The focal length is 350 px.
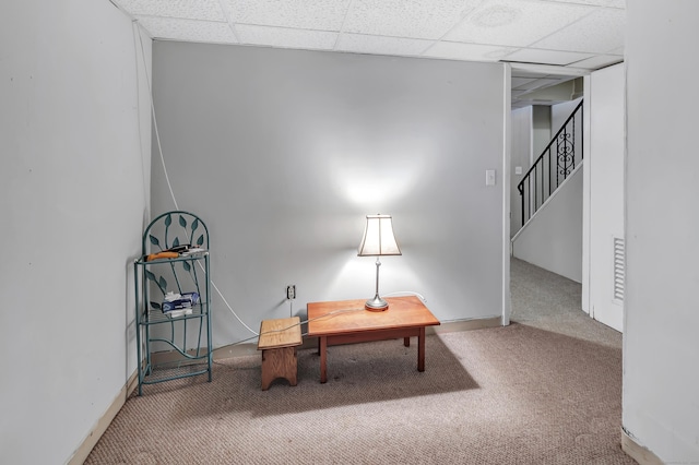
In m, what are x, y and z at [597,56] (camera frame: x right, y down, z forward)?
(2.00, -1.42, 2.81)

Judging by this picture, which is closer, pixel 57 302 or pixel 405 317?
pixel 57 302

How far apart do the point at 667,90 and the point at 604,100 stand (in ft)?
6.49

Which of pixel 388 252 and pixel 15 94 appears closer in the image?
pixel 15 94

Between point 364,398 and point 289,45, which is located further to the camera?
point 289,45

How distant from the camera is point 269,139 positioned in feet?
8.47

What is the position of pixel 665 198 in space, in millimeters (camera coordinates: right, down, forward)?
(1321, -144, 1456)

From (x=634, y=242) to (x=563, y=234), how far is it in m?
3.61

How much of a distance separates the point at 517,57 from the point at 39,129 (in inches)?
124

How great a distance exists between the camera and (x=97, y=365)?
5.79ft

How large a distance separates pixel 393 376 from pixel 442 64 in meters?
2.44

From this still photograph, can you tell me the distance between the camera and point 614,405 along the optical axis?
1989mm

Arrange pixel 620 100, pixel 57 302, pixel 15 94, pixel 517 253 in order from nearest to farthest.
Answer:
pixel 15 94 < pixel 57 302 < pixel 620 100 < pixel 517 253

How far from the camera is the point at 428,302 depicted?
296 cm

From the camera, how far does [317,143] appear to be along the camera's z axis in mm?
2660

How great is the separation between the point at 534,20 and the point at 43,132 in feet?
8.68

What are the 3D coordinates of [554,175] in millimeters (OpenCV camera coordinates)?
(3629, -1016, 6176)

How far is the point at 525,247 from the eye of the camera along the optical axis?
18.7 ft

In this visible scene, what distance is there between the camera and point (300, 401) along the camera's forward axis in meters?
2.08

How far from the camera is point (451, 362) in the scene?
98.5 inches

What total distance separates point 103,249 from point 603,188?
3.81 meters

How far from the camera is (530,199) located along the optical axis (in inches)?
249

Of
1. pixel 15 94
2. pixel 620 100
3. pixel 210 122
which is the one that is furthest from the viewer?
pixel 620 100
